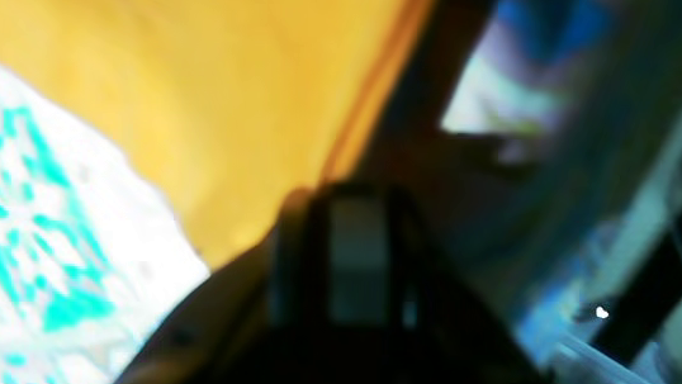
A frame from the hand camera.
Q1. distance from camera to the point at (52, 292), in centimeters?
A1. ~24.7 centimeters.

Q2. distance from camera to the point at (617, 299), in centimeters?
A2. ~87.6 centimeters.

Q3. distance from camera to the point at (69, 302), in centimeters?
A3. ~24.3 centimeters.

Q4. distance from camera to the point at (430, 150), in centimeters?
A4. ~11.9 centimeters.

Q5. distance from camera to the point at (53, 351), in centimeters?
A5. ~26.6 centimeters.

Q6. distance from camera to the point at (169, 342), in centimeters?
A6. ~8.4 centimeters.

